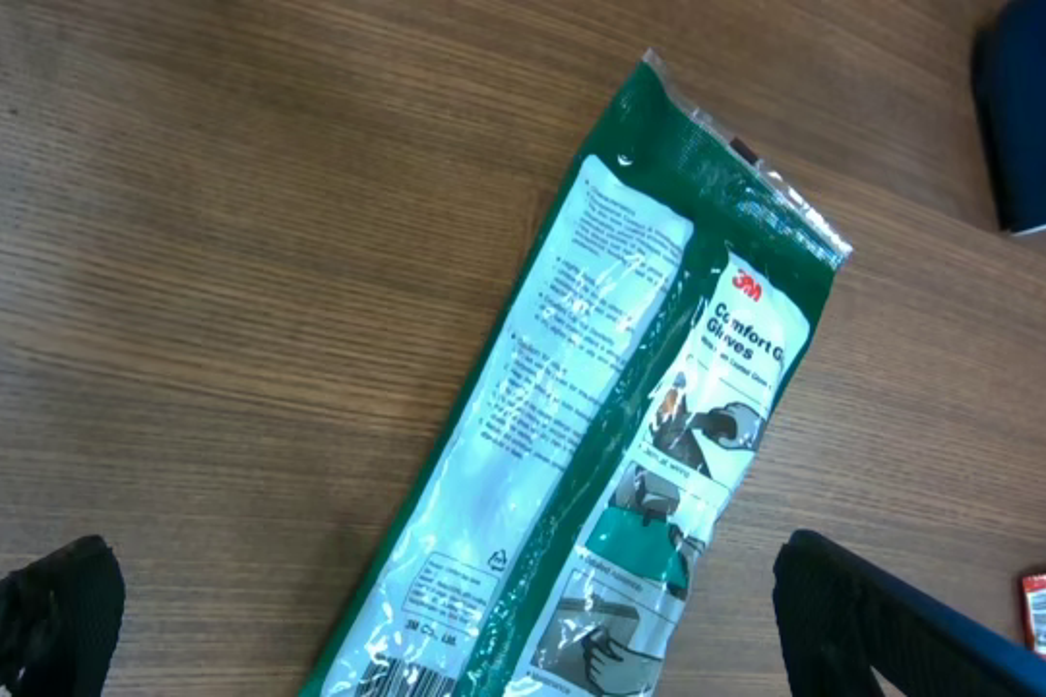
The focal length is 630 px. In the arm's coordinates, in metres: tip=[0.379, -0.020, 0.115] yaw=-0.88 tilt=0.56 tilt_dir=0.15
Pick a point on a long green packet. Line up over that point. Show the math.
Long green packet: at (520, 601)
Spot straight below the gripper: (334, 450)
Error right in the picture ≈ 0.066 m
Error up in the picture ≈ -0.054 m
Picture right, in the arm's axes = (cos(yaw), sin(yaw)) = (cos(-0.88), sin(-0.88)) = (0.637, -0.771)
Picture up, in the arm's axes = (-sin(yaw), cos(yaw)) = (0.771, 0.637)
Move = error right × picture right + error up × picture up = 0.066 × (0.637, -0.771) + (-0.054) × (0.771, 0.637) = (0.000, -0.085) m
Goal = tip + move = (0.379, -0.020) + (0.000, -0.085) = (0.379, -0.105) m
Length of the move = √(0.000² + (-0.085)²) = 0.085 m
Lined up before moving (within 0.02 m)? 0.085 ≥ 0.02, so no
